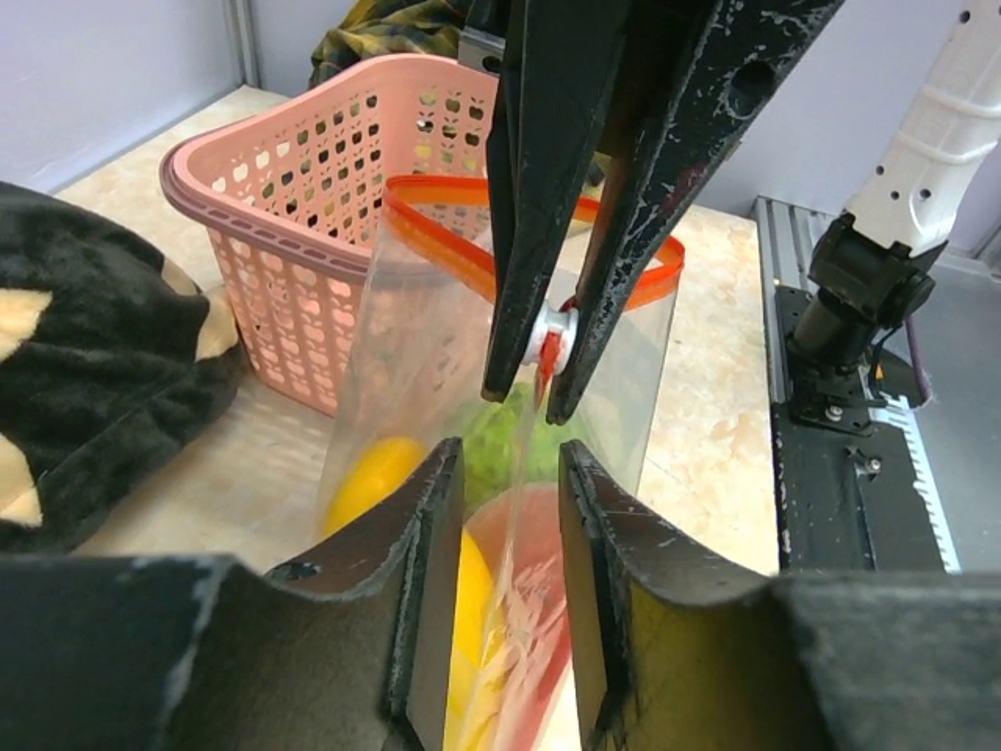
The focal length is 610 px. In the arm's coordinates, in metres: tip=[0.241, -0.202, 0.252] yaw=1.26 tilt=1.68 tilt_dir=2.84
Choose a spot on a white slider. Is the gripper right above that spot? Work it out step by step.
White slider: at (551, 321)
Spot straight below the gripper: (477, 744)
Gap right in the image ≈ 0.005 m
Gap up in the image ≈ 0.010 m
Image right, in the arm's axes = (cos(yaw), sin(yaw)) = (cos(1.26), sin(1.26)) = (0.306, 0.952)
Image up, in the arm's axes = (-sin(yaw), cos(yaw)) = (-0.952, 0.306)
Move = gap right × image right + gap up × image up = 0.005 × (0.306, 0.952) + 0.010 × (-0.952, 0.306) = (-0.008, 0.008) m
Goal = tip + move = (0.241, -0.202) + (-0.008, 0.008) = (0.233, -0.194) m
Distance to move = √((-0.008)² + 0.008²) = 0.011 m
Lined up (within 0.02 m)? 0.011 < 0.02, so yes
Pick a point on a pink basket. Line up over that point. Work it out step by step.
Pink basket: at (283, 186)
Spot straight below the gripper: (477, 744)
Gap right in the image ≈ -0.162 m
Gap up in the image ≈ 0.320 m
Image right, in the arm's axes = (cos(yaw), sin(yaw)) = (cos(1.26), sin(1.26)) = (0.306, 0.952)
Image up, in the arm's axes = (-sin(yaw), cos(yaw)) = (-0.952, 0.306)
Move = gap right × image right + gap up × image up = -0.162 × (0.306, 0.952) + 0.320 × (-0.952, 0.306) = (-0.354, -0.056) m
Goal = tip + move = (0.241, -0.202) + (-0.354, -0.056) = (-0.113, -0.258) m
Distance to move = √((-0.354)² + (-0.056)²) = 0.358 m
Lined up to begin with (within 0.02 m)? 0.358 ≥ 0.02, so no
